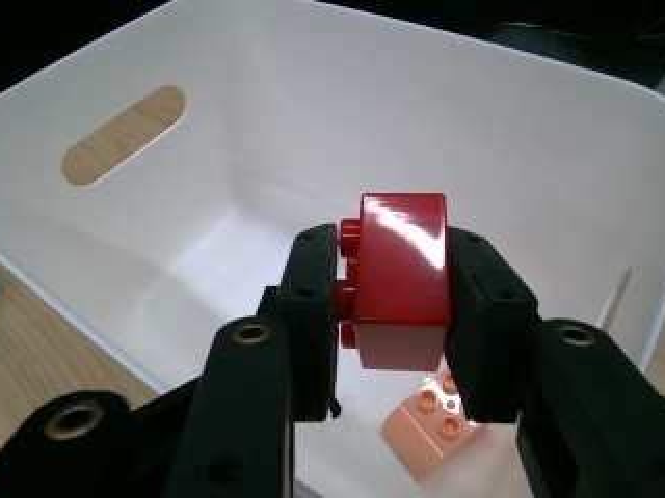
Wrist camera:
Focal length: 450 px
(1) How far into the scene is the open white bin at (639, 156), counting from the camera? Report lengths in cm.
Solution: 17.2 cm
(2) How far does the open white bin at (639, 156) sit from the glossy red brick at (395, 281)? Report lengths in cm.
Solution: 14.0 cm
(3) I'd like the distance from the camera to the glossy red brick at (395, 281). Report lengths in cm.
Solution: 9.3 cm
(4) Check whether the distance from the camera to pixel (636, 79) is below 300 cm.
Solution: Yes
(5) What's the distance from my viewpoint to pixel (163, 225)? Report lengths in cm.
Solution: 30.1 cm
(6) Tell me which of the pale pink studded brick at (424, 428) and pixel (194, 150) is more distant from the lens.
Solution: Pixel (194, 150)
